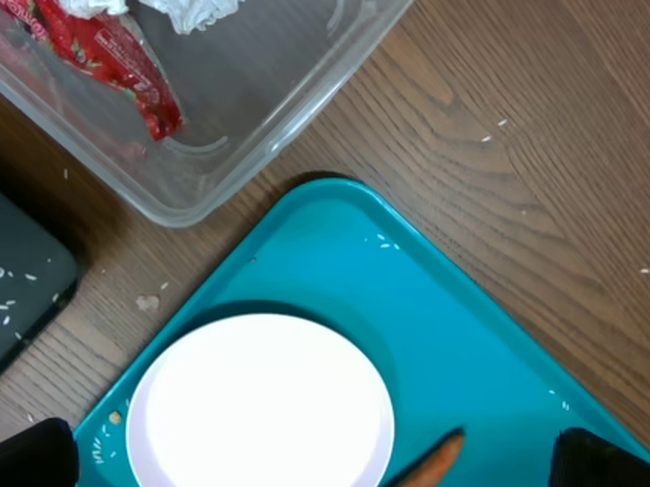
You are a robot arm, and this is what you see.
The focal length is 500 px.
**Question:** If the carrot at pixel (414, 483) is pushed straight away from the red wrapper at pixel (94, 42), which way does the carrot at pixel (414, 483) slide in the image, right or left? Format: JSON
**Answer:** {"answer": "right"}

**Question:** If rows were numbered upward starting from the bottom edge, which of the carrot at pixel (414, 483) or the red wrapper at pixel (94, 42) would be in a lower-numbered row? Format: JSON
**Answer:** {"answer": "the carrot"}

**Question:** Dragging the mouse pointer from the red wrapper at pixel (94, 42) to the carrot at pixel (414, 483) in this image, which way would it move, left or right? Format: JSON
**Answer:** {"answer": "right"}

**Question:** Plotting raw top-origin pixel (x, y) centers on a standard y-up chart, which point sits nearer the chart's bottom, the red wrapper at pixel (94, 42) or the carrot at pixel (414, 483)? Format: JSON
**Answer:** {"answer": "the red wrapper"}

